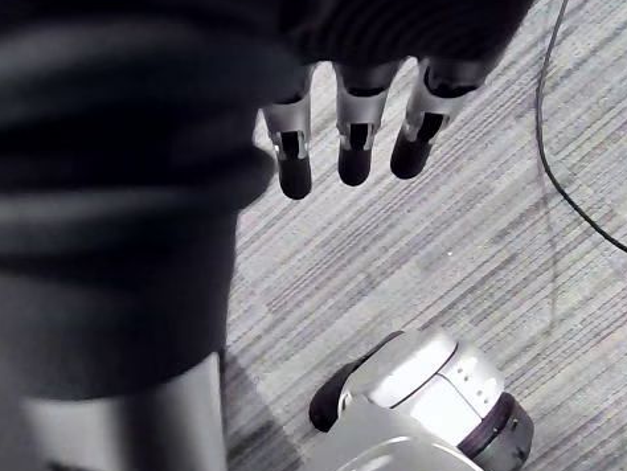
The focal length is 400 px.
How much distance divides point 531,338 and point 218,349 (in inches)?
21.50

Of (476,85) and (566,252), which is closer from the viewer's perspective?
(476,85)

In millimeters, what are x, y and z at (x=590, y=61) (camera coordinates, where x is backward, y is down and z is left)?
(-564, -232, -371)

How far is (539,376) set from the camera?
1.649 feet

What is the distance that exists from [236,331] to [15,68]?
61.4 centimetres

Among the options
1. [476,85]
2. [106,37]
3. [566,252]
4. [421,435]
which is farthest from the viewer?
[566,252]

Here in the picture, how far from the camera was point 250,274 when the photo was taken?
0.642m

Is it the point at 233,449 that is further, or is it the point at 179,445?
the point at 233,449

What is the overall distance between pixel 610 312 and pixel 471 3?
567mm

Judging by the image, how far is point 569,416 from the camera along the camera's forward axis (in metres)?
0.486

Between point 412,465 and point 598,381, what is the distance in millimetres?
451

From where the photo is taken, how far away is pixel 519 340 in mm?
516

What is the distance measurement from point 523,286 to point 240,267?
1.361ft

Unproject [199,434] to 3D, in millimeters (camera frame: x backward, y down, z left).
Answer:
(-67, 35, 20)

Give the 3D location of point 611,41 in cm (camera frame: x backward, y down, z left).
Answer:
(-56.2, -25.7, -39.8)

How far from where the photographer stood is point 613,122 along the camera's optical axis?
540 mm

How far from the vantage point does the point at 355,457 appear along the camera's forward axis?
195 millimetres

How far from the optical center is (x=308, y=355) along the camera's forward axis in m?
0.586

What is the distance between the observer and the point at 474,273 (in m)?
0.547

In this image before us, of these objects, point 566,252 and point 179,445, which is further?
point 566,252

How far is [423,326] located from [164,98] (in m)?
0.547

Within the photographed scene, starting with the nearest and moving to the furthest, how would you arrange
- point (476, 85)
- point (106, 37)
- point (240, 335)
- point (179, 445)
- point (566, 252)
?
point (106, 37), point (179, 445), point (476, 85), point (566, 252), point (240, 335)

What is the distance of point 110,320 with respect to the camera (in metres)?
0.055
